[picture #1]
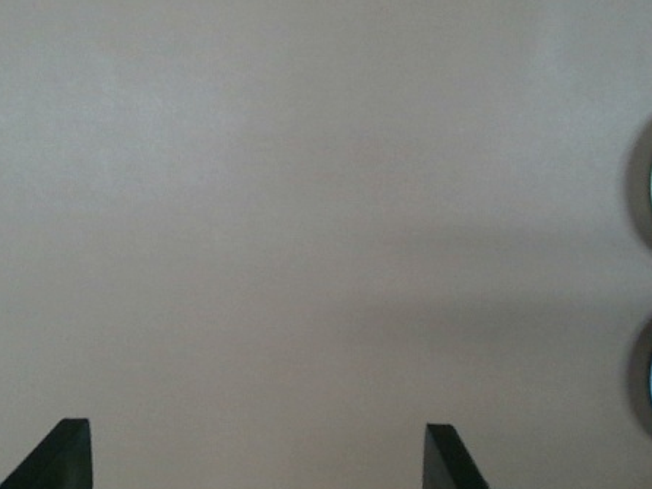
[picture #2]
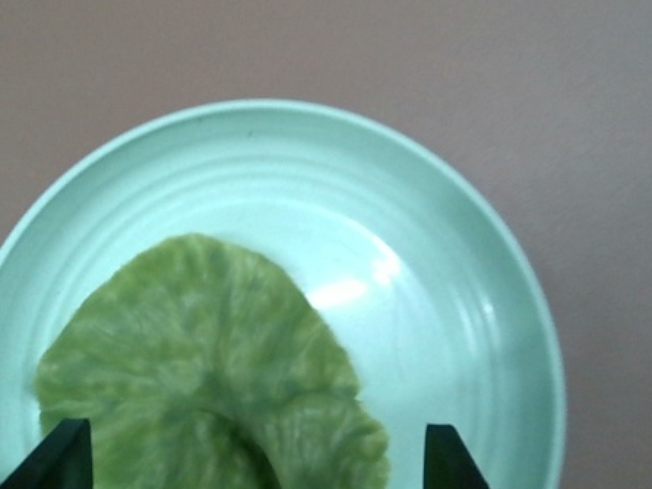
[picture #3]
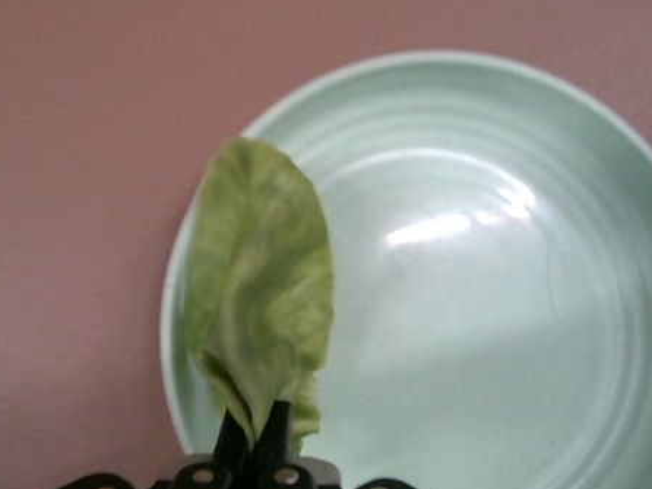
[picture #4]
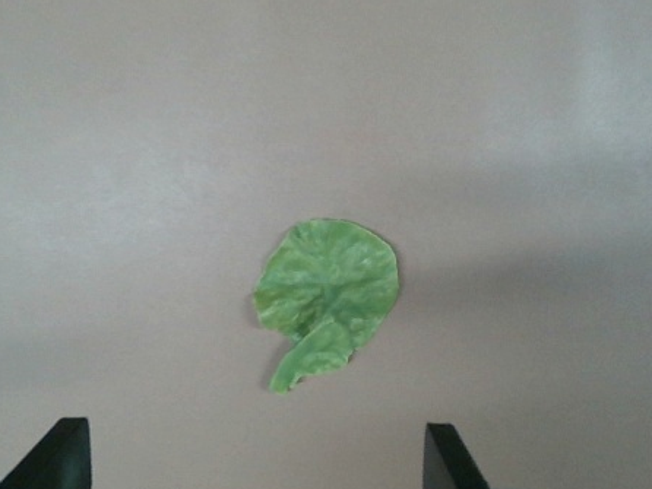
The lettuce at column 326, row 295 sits 0.44 m from the camera.
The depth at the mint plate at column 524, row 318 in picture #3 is 0.21 m.
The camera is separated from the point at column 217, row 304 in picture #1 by 0.62 m.
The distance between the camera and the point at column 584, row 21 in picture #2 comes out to 0.28 m.
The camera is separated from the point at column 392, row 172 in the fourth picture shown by 0.44 m.
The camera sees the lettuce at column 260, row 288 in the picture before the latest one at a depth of 0.18 m.
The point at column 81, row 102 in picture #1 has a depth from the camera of 0.58 m.
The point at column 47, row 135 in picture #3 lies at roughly 0.20 m from the camera.
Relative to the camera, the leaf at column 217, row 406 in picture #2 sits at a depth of 0.19 m.
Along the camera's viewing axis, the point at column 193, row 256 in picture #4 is 0.45 m out.
